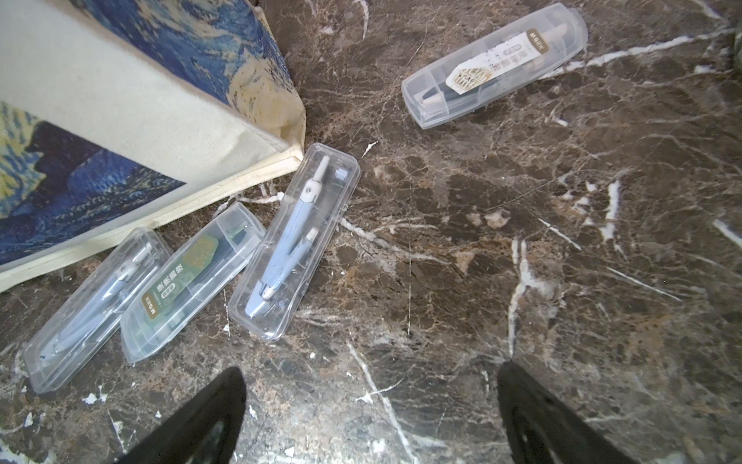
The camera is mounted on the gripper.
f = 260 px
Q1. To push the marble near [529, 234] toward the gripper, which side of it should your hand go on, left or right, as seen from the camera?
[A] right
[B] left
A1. A

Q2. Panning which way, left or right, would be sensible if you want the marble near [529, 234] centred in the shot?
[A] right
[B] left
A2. A

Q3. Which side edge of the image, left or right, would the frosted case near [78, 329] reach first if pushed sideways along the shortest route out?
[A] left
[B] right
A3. A

